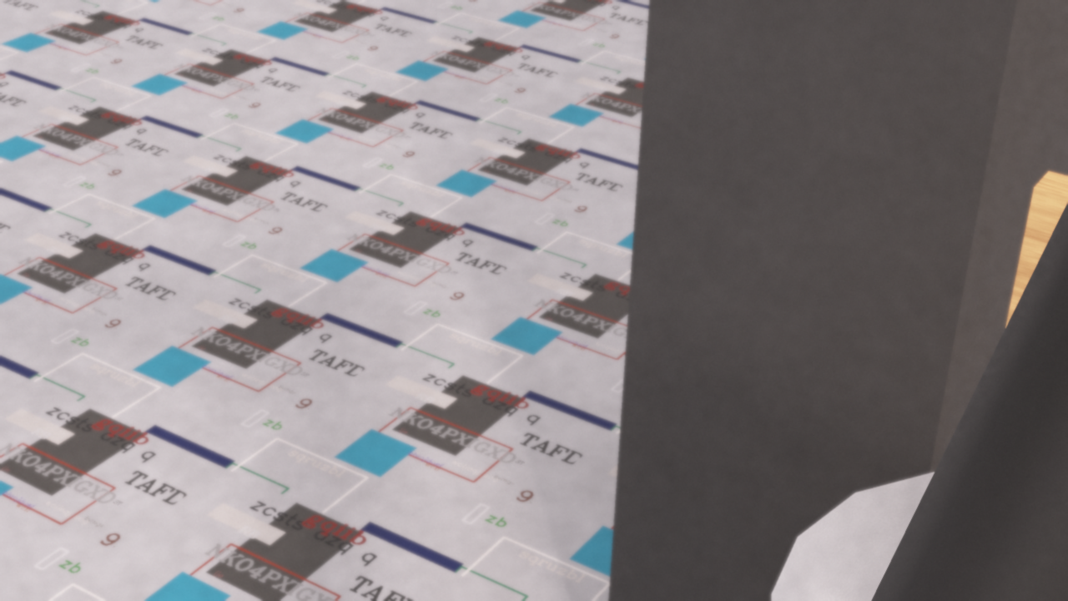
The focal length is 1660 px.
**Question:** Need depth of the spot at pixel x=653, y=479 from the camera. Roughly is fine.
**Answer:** 5 ft

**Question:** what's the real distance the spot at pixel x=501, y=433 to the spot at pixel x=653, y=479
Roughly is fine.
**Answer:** 2 ft

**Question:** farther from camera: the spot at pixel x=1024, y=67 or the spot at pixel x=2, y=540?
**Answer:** The spot at pixel x=2, y=540

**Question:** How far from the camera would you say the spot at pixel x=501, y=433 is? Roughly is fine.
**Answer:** 7 ft

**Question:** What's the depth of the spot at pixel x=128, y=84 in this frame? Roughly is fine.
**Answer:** 10 ft

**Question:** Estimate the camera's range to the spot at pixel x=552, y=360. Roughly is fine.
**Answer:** 8 ft

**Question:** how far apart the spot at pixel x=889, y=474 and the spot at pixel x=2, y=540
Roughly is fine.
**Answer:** 4 ft

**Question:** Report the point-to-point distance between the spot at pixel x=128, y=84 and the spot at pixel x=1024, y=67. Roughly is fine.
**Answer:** 7 ft

